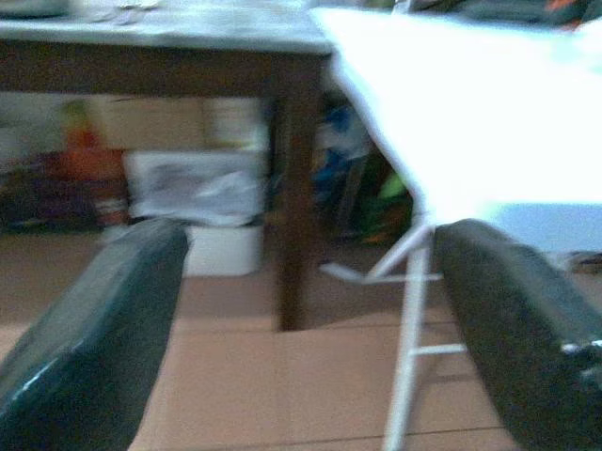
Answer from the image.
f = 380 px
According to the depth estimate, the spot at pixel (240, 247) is 1027 mm from the camera.
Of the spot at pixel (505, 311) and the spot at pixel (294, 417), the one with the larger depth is the spot at pixel (294, 417).
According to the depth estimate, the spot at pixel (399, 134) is 351 mm from the camera.
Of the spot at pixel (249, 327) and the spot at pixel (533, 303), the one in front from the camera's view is the spot at pixel (533, 303).
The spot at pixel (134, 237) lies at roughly 82 mm from the camera.
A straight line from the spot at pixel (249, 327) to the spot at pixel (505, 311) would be 971 mm long.
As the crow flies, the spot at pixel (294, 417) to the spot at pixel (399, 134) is 709 mm.
